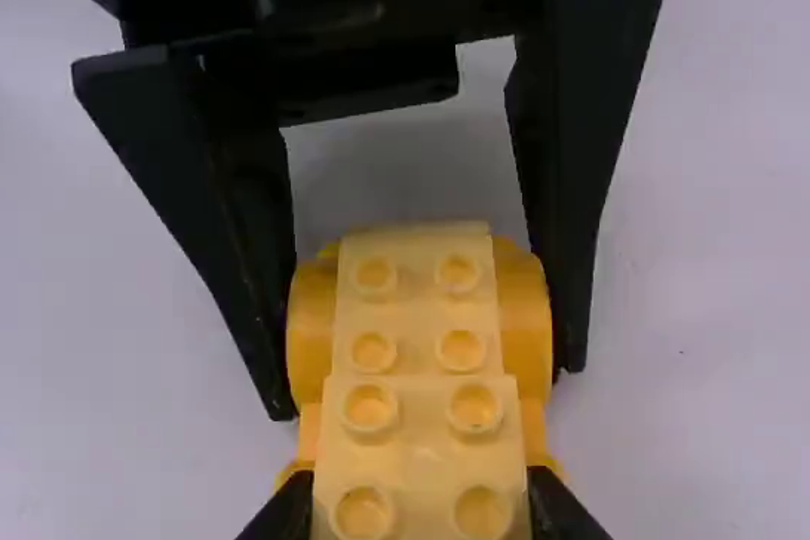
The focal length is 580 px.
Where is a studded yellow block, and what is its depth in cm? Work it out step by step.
Pixel: (419, 330)
Endpoints: (300, 430), (543, 430)
Apparent size = 543 - 300 = 243 px
Actual size ≈ 4.6 cm
Depth = focal length × actual size / apparent size = 580 × 4.6 / 243 = 11.0 cm
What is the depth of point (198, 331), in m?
0.156
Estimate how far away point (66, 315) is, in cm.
16.0
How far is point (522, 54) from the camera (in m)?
0.113
